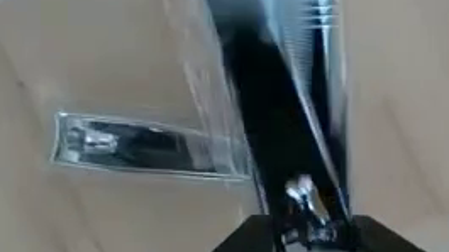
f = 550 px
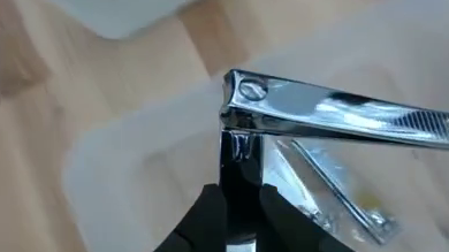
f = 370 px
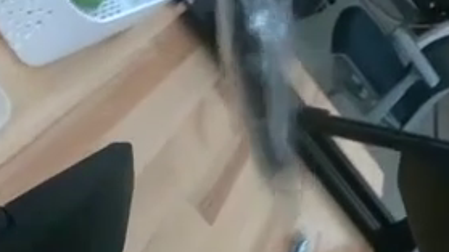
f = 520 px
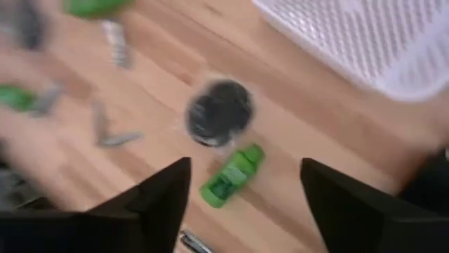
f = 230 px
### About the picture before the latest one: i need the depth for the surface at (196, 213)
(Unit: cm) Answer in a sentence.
I'd estimate 49.2 cm.

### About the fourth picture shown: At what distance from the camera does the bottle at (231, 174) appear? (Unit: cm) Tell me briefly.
Looks like 28.6 cm.

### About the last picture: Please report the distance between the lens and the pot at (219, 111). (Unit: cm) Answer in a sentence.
The pot at (219, 111) sits about 30.4 cm away.

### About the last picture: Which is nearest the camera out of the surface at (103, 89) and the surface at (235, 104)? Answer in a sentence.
Pretty sure it's the surface at (235, 104).

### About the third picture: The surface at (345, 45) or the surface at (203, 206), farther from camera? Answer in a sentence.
It's the surface at (345, 45).

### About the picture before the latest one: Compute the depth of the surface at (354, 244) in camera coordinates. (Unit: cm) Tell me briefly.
About 68.7 cm from the camera.

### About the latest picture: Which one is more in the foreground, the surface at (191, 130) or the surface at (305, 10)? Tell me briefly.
Going with the surface at (305, 10).

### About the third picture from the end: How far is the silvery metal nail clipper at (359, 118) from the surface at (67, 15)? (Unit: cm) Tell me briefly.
22.3 cm or so.

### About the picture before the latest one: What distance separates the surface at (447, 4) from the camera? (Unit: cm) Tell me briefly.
Roughly 17.1 cm.

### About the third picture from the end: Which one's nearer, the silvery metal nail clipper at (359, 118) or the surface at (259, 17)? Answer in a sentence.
The silvery metal nail clipper at (359, 118) is the nearer one.

